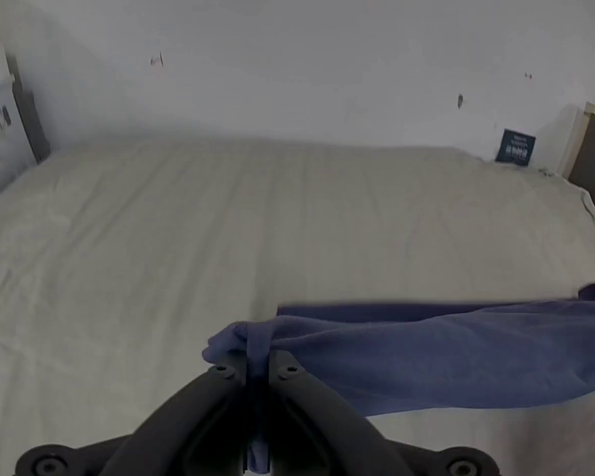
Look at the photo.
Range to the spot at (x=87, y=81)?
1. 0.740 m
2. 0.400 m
1.
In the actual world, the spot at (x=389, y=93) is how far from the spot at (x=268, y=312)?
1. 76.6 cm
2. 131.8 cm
1.
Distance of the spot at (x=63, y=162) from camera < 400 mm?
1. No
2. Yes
1.
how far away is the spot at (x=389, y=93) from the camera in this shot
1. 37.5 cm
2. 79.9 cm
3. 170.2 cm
2.
